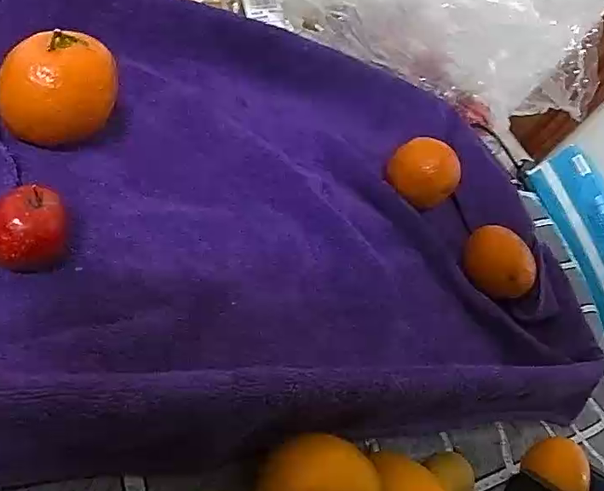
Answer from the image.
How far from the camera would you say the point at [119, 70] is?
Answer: The depth is 0.218 m.
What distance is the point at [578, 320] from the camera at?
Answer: Estimated at 0.270 m.
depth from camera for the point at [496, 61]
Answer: 0.352 m or so.
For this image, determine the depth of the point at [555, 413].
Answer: About 0.237 m from the camera.
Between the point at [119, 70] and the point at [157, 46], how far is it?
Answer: Just about 0.029 m.
